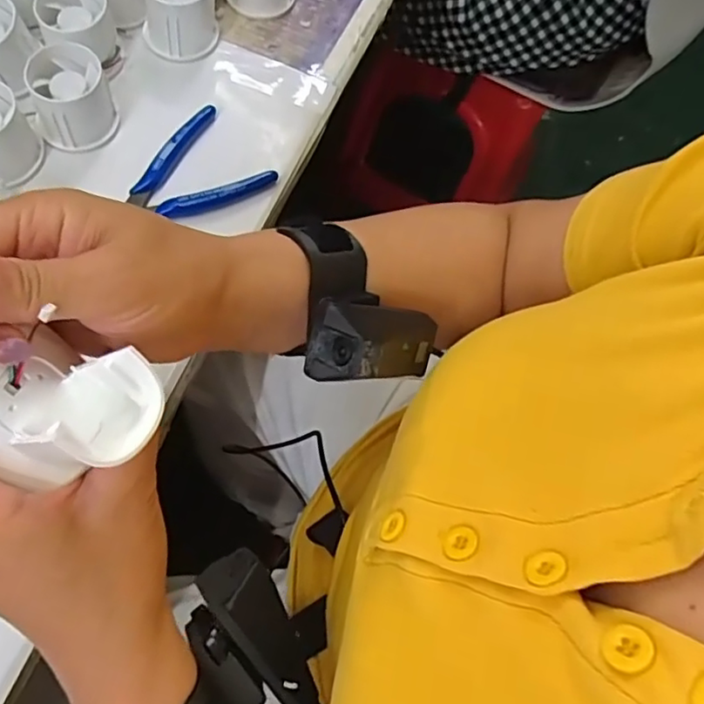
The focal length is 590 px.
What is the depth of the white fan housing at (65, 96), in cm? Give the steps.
Opposite edges: (54, 44), (88, 151)
Real size ≈ 7.9 cm
Size in the image = √((88 - 54)² + (151 - 44)²) = 112 px
Depth = focal length × real size / size in the image = 590 × 7.9 / 112 = 41.6 cm
